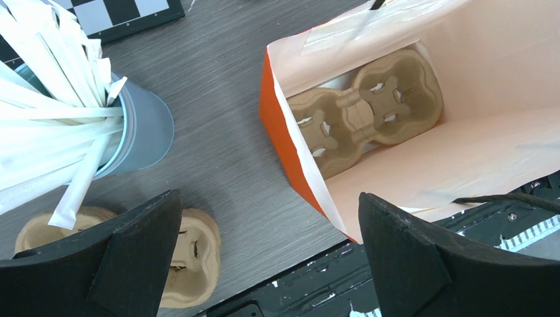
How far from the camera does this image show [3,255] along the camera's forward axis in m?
0.386

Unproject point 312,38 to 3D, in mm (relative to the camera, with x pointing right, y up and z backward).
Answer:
(19, 68, -177)

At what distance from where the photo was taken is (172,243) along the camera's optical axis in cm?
13.4

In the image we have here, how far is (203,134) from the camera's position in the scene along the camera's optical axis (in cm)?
40.8

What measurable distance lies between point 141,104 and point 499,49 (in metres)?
0.328

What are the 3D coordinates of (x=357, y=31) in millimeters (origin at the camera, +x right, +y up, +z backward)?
(48, 79, -193)

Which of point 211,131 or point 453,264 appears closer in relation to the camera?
point 453,264

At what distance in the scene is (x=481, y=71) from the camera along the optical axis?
1.001ft

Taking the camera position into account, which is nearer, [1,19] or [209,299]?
[1,19]

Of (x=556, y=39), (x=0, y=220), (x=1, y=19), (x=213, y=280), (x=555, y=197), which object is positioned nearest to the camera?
(x=1, y=19)

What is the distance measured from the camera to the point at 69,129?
0.882ft

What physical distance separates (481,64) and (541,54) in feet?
0.201

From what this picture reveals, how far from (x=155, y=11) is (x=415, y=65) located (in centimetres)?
32.9

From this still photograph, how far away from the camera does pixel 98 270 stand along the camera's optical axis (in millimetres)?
77

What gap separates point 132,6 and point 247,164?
242 mm

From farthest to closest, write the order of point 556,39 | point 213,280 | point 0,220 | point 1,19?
point 0,220 > point 213,280 > point 556,39 > point 1,19

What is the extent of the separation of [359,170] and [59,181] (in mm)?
285

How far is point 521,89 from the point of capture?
26.9 centimetres

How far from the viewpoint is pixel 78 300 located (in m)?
0.069

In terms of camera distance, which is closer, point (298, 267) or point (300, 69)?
point (300, 69)

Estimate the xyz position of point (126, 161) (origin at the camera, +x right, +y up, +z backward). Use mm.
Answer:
(-142, -3, -282)

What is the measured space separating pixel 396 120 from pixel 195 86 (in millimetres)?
271

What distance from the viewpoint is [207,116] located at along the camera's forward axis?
1.336 ft
